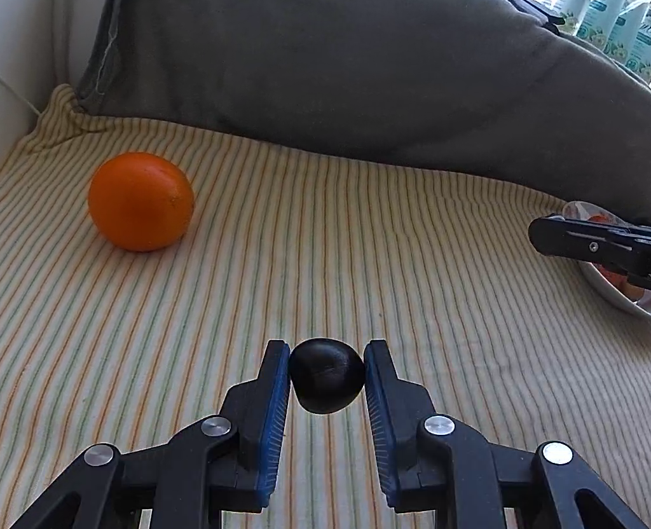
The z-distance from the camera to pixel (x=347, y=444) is 17.4 cm.
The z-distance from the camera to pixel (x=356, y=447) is 17.3 cm.
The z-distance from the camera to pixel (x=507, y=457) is 6.8 cm.
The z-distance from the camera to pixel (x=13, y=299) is 18.1 cm.
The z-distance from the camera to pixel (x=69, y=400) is 15.3 cm.
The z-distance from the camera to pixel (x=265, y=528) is 13.6 cm.
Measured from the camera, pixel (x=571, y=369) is 23.2 cm away.
